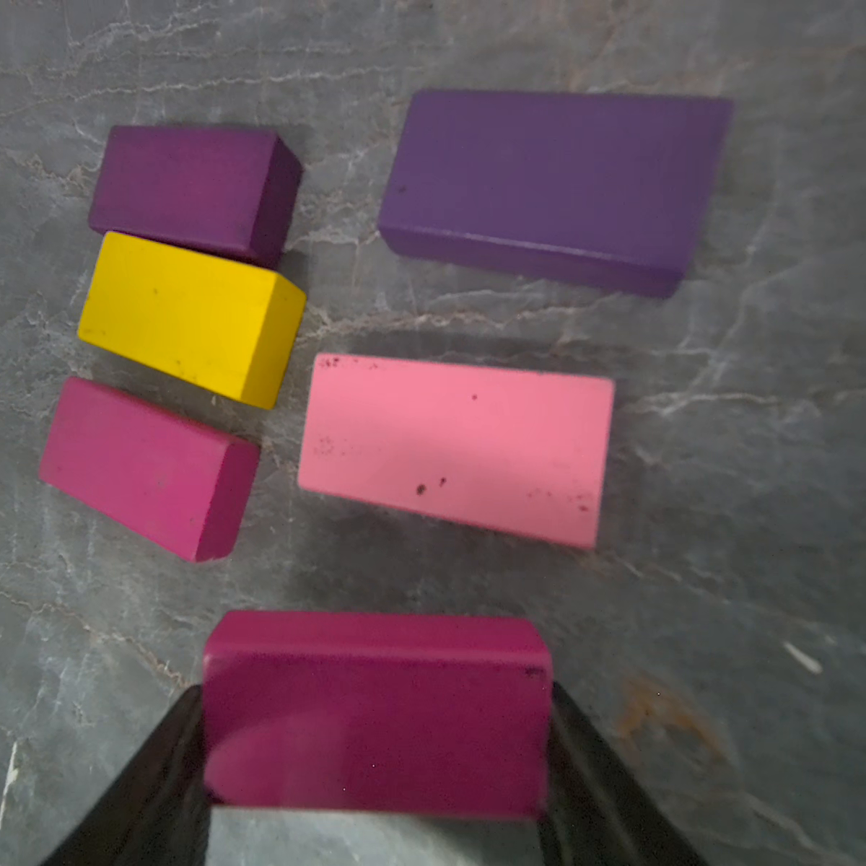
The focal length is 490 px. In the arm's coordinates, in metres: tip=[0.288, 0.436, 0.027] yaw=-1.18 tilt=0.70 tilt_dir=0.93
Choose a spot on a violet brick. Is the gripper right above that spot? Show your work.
Violet brick: at (556, 180)
Spot straight below the gripper: (374, 707)
Error right in the image ≈ 0.038 m
Error up in the image ≈ 0.094 m
Image right, in the arm's axes = (cos(yaw), sin(yaw)) = (cos(-1.18), sin(-1.18)) = (0.381, -0.925)
Image up, in the arm's axes = (-sin(yaw), cos(yaw)) = (0.925, 0.381)
Move = error right · image right + error up · image up = 0.038 · (0.381, -0.925) + 0.094 · (0.925, 0.381) = (0.101, 0.001) m
Goal = tip + move = (0.288, 0.436) + (0.101, 0.001) = (0.389, 0.437) m
Distance to move = √(0.101² + 0.001²) = 0.101 m
Lined up (within 0.02 m)? 0.101 ≥ 0.02, so no
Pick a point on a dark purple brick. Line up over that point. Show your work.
Dark purple brick: at (194, 191)
Spot straight below the gripper: (374, 707)
Error right in the image ≈ -0.049 m
Error up in the image ≈ 0.111 m
Image right, in the arm's axes = (cos(yaw), sin(yaw)) = (cos(-1.18), sin(-1.18)) = (0.381, -0.925)
Image up, in the arm's axes = (-sin(yaw), cos(yaw)) = (0.925, 0.381)
Move = error right · image right + error up · image up = -0.049 · (0.381, -0.925) + 0.111 · (0.925, 0.381) = (0.084, 0.088) m
Goal = tip + move = (0.288, 0.436) + (0.084, 0.088) = (0.372, 0.524) m
Distance to move = √(0.084² + 0.088²) = 0.122 m
Lined up to begin with (within 0.02 m)? 0.122 ≥ 0.02, so no
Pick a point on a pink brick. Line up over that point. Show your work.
Pink brick: at (456, 447)
Spot straight below the gripper: (374, 707)
Error right in the image ≈ 0.017 m
Error up in the image ≈ 0.047 m
Image right, in the arm's axes = (cos(yaw), sin(yaw)) = (cos(-1.18), sin(-1.18)) = (0.381, -0.925)
Image up, in the arm's axes = (-sin(yaw), cos(yaw)) = (0.925, 0.381)
Move = error right · image right + error up · image up = 0.017 · (0.381, -0.925) + 0.047 · (0.925, 0.381) = (0.050, 0.002) m
Goal = tip + move = (0.288, 0.436) + (0.050, 0.002) = (0.338, 0.438) m
Distance to move = √(0.050² + 0.002²) = 0.050 m
Lined up to begin with (within 0.02 m)? 0.050 ≥ 0.02, so no
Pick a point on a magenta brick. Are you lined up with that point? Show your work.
Magenta brick: at (146, 464)
Spot straight below the gripper: (374, 707)
Error right in the image ≈ -0.062 m
Error up in the image ≈ 0.045 m
Image right, in the arm's axes = (cos(yaw), sin(yaw)) = (cos(-1.18), sin(-1.18)) = (0.381, -0.925)
Image up, in the arm's axes = (-sin(yaw), cos(yaw)) = (0.925, 0.381)
Move = error right · image right + error up · image up = -0.062 · (0.381, -0.925) + 0.045 · (0.925, 0.381) = (0.018, 0.074) m
Goal = tip + move = (0.288, 0.436) + (0.018, 0.074) = (0.306, 0.510) m
Distance to move = √(0.018² + 0.074²) = 0.076 m
Lined up (within 0.02 m)? 0.076 ≥ 0.02, so no
